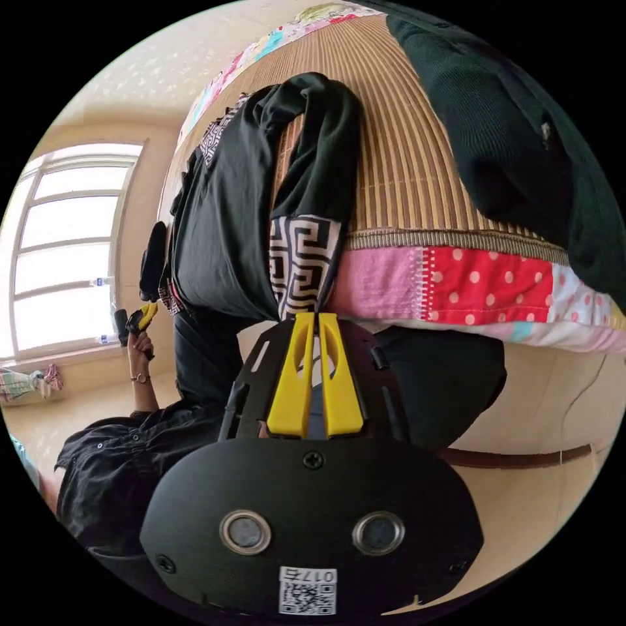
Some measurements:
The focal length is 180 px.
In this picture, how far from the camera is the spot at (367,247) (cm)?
The spot at (367,247) sits about 13.9 centimetres away.
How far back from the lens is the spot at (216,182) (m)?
The depth is 0.276 metres.
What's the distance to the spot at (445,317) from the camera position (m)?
It's about 0.125 metres away.
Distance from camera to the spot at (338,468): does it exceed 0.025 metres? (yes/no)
Yes.
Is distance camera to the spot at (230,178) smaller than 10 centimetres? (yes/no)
No.
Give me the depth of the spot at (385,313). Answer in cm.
Depth: 16.1 centimetres.
